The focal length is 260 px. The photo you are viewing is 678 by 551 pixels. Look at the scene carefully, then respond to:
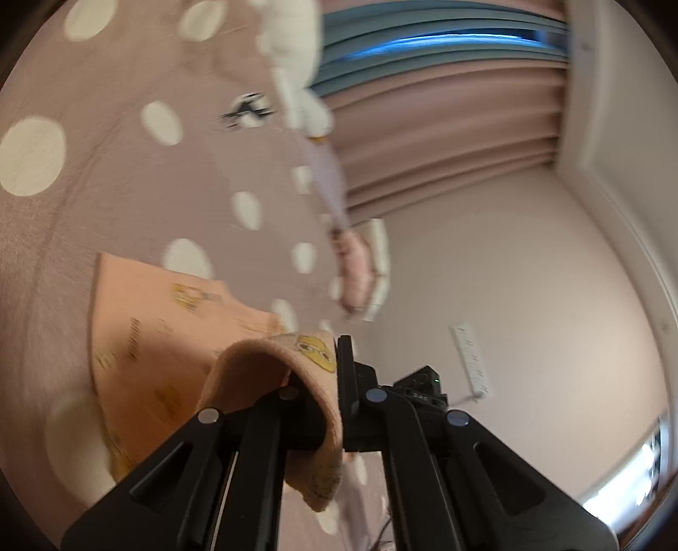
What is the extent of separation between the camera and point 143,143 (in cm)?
17.9

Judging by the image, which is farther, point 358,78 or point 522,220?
point 522,220

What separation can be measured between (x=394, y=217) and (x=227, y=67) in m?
1.450

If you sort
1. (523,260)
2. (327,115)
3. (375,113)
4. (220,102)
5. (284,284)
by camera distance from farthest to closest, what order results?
(523,260), (375,113), (327,115), (284,284), (220,102)

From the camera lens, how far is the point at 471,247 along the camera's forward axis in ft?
4.494

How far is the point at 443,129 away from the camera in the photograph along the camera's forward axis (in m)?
1.183

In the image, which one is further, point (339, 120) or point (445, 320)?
point (445, 320)

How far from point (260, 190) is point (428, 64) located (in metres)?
1.075

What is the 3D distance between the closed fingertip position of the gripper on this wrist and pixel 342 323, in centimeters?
63.5

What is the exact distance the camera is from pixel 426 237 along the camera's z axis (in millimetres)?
1492

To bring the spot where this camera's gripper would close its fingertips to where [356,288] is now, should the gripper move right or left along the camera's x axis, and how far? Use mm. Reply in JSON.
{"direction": "right", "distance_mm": 49}

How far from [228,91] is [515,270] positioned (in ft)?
4.943

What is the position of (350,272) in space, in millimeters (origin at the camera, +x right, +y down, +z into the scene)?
(31, -13, 707)

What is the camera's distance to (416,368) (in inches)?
47.32

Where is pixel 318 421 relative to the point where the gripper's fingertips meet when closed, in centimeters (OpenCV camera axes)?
(-0.6, 1.1, -5.6)

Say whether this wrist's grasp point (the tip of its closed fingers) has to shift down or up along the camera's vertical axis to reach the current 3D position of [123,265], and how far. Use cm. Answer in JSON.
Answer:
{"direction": "up", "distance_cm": 4.3}

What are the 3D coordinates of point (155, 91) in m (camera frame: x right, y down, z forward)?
(-0.214, -0.218, 0.188)

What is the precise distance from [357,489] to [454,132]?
5.222ft

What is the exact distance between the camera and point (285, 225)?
0.494 meters

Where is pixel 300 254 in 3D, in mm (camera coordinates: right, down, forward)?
(-82, -49, 554)

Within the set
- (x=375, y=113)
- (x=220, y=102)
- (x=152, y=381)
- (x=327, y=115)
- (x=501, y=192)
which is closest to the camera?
(x=152, y=381)

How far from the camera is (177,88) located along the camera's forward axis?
220mm

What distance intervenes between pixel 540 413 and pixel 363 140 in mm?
1676

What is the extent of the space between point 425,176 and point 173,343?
158.1cm

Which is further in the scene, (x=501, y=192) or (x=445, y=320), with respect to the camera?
(x=501, y=192)

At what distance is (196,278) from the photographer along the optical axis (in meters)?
0.223

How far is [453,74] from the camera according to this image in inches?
34.40
